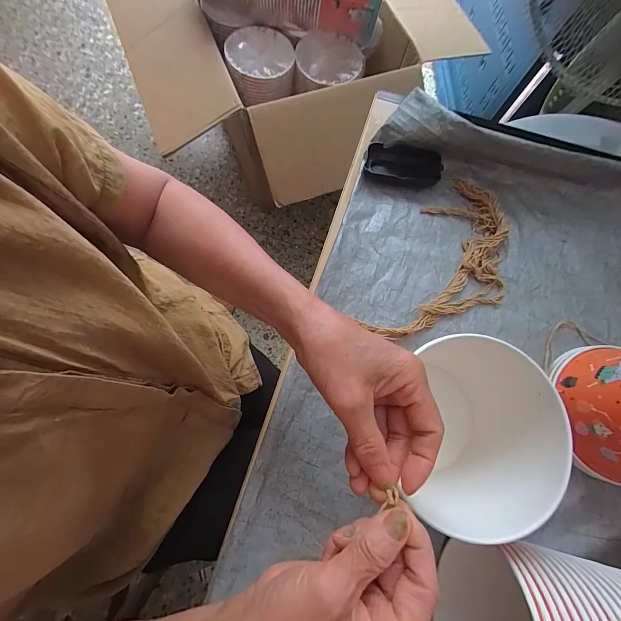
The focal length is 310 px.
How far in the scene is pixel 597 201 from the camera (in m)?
0.483

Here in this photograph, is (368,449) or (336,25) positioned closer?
(368,449)

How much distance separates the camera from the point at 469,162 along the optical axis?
1.543 ft

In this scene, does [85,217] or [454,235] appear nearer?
[85,217]

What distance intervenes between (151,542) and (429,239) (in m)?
0.513

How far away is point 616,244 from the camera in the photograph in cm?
46.6

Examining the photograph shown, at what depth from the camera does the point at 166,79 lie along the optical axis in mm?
743

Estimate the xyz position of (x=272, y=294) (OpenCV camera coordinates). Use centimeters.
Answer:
(-3.0, -1.3, 24.8)

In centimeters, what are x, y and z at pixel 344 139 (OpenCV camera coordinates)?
(8.3, -41.8, 76.2)

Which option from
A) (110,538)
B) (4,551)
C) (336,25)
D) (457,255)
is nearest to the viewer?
(4,551)

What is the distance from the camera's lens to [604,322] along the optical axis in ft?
1.430

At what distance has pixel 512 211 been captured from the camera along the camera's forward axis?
18.68 inches

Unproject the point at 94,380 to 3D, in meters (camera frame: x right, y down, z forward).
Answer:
(-0.148, 0.048, 0.213)

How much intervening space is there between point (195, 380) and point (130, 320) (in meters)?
0.115

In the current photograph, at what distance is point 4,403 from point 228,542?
0.292 m

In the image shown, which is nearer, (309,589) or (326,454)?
(309,589)

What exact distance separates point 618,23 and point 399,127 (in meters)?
0.527

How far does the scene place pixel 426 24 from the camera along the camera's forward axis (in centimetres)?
87.5

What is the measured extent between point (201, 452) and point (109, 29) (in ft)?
5.230

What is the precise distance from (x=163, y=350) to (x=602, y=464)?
0.495 metres

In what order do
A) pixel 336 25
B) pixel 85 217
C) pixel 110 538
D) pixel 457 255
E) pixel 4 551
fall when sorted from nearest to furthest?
pixel 4 551 → pixel 85 217 → pixel 110 538 → pixel 457 255 → pixel 336 25

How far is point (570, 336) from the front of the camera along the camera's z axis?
42.7 centimetres

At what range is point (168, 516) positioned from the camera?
1.153ft
